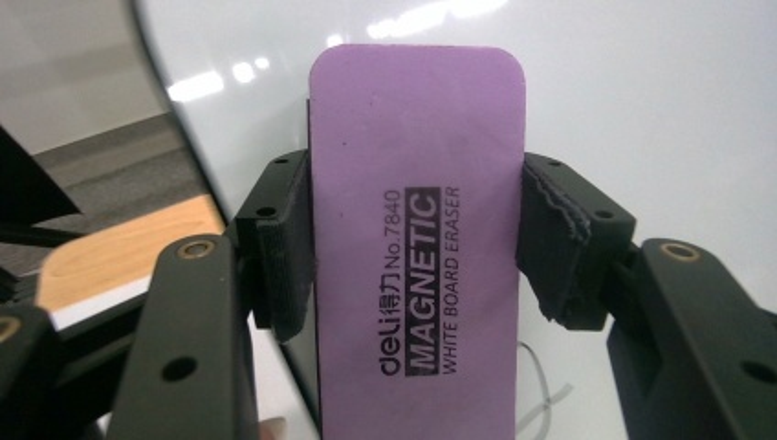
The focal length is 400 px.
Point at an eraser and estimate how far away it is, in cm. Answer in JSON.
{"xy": [418, 107], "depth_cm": 9.3}
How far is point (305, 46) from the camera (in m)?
0.111
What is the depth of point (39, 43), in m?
1.135
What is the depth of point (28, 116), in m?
1.239
